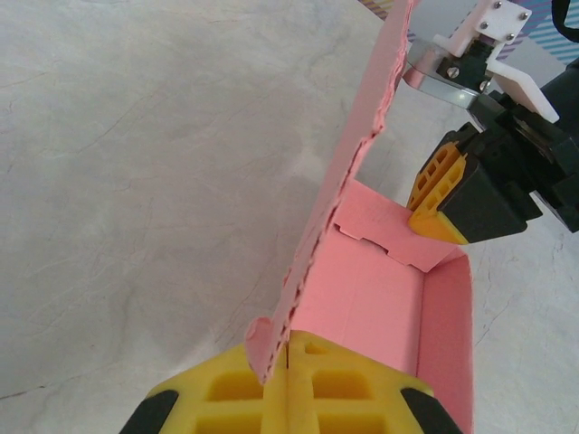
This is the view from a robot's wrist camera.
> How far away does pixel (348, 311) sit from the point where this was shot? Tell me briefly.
The range from the camera to pixel (348, 311) is 243 millimeters.
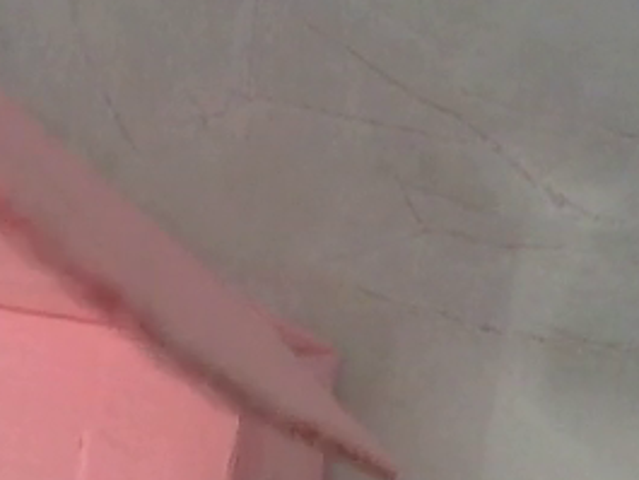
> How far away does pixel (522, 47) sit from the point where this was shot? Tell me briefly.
The range from the camera to pixel (522, 47) is 164 millimeters.
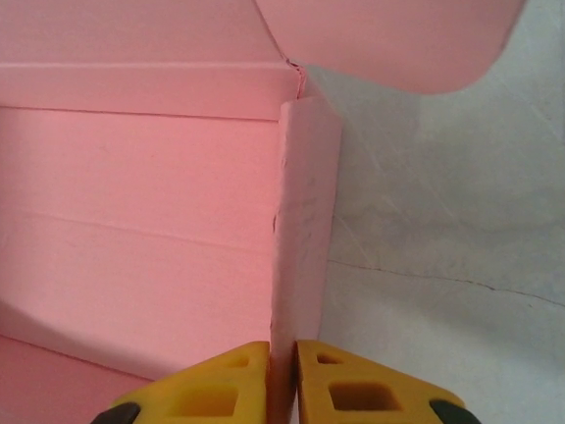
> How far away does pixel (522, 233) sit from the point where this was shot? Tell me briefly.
The range from the camera to pixel (522, 233) is 103 millimeters.
